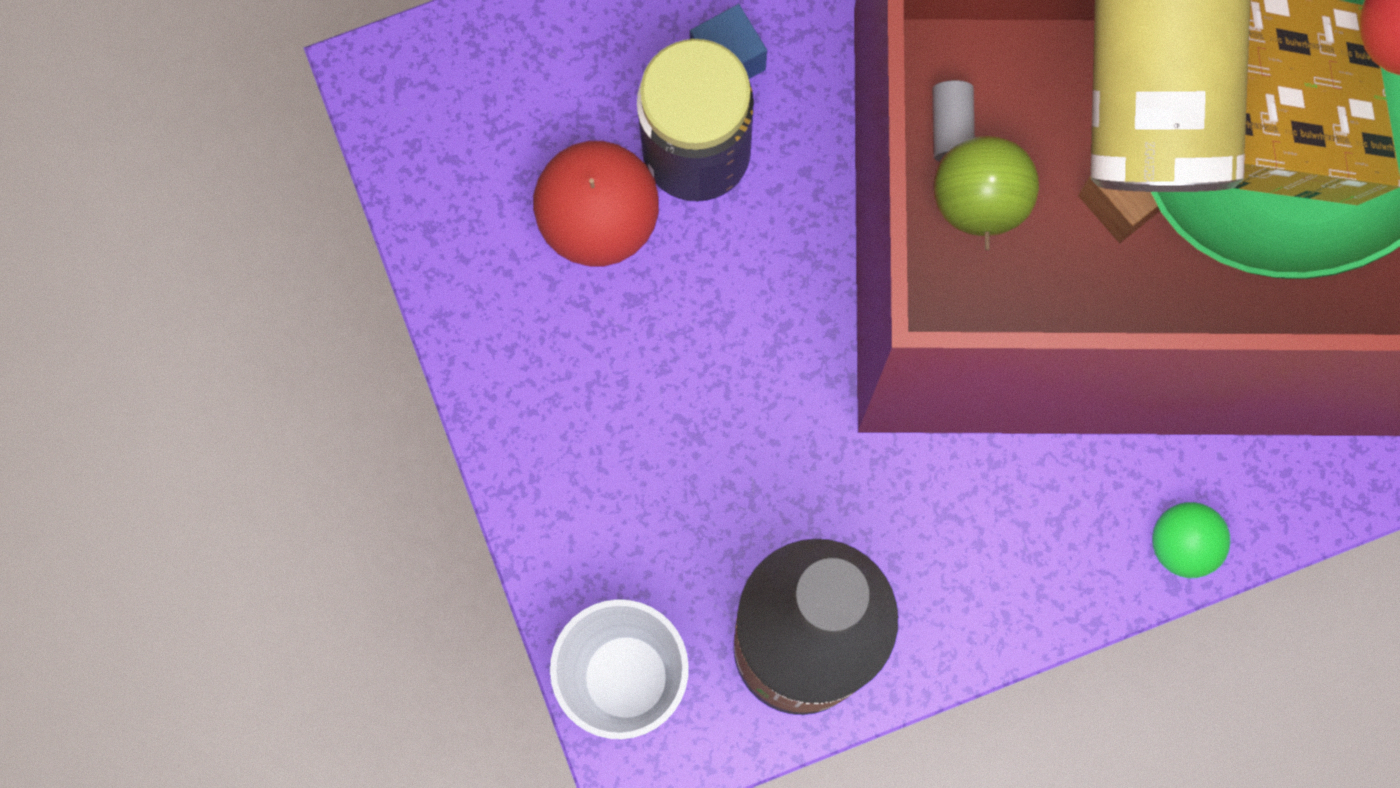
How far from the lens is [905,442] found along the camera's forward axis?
43.89 inches

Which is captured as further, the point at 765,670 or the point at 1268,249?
the point at 1268,249

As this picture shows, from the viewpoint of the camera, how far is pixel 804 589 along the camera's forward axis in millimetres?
797

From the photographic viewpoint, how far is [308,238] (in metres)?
1.827

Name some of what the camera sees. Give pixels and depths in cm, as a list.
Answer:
- cup (619, 669): 108.6 cm
- bottle (813, 626): 79.9 cm

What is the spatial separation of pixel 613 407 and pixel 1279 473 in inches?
15.15

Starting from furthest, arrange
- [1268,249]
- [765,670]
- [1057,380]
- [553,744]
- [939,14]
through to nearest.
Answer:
[553,744] → [939,14] → [1268,249] → [1057,380] → [765,670]

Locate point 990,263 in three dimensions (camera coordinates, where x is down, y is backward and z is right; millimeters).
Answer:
(-76, -1133, 170)

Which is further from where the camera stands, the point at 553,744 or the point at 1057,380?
the point at 553,744

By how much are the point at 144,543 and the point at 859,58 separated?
946mm

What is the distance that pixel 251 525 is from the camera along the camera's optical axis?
1773mm

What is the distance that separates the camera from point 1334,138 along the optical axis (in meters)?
1.022

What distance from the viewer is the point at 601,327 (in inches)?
44.48

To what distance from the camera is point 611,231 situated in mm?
1081

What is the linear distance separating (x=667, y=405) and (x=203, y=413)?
80.6 cm

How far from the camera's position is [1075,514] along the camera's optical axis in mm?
1106

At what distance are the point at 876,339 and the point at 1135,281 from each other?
0.220 meters

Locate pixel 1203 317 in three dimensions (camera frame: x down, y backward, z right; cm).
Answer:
(-4.5, -112.6, 29.3)
